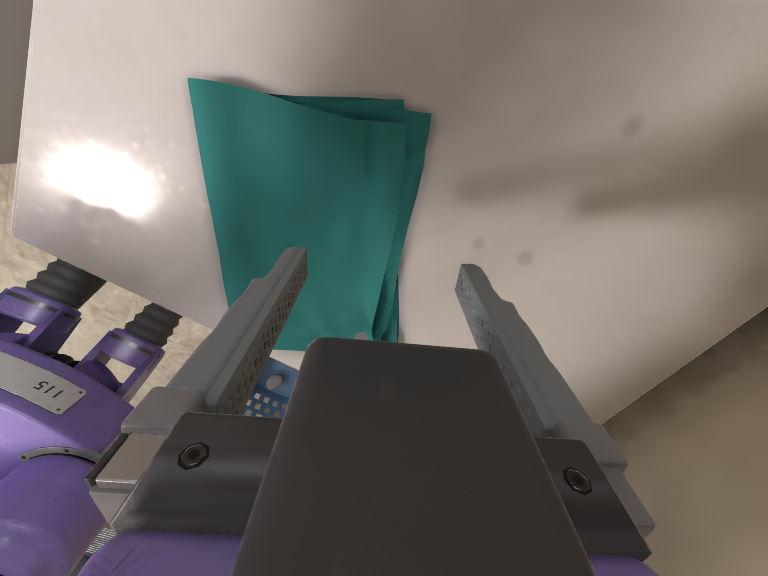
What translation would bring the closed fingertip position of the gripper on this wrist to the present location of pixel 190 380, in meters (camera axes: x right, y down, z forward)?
(-0.049, 0.033, -0.089)

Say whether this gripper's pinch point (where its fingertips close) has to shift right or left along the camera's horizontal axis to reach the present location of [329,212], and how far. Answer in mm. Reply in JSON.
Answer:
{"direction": "left", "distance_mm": 43}

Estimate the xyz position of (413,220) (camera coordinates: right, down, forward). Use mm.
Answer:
(24, -54, 252)

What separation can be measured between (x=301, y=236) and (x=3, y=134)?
0.947 feet

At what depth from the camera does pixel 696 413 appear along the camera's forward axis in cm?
34.3

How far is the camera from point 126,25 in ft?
0.646

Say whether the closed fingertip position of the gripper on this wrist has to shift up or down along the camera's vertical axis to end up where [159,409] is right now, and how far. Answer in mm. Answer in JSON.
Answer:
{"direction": "down", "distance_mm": 36}

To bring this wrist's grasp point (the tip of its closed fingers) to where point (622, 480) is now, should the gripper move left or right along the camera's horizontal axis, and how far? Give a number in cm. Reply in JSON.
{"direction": "right", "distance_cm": 5.3}

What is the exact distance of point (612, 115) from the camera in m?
0.218

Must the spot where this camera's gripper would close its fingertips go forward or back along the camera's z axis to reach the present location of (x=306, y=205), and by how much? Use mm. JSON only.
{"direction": "forward", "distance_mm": 75}

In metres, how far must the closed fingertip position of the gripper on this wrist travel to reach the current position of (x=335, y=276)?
0.111

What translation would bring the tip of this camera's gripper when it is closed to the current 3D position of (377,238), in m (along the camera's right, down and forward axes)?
(-0.005, -0.030, 0.085)

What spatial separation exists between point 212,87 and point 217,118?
17 mm

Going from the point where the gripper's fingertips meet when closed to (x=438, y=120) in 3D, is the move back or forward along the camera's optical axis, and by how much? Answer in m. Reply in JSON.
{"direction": "forward", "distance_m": 0.052}

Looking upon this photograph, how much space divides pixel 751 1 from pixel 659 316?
0.747 feet

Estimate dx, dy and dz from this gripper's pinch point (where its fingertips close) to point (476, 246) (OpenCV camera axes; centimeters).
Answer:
(7.8, -2.5, 9.4)

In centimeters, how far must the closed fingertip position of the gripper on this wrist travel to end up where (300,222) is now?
11.3

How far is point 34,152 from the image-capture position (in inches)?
9.10

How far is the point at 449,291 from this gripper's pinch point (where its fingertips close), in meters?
0.129

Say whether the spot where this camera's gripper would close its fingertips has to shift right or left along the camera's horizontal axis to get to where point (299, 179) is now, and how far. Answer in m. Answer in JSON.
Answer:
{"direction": "left", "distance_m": 0.063}
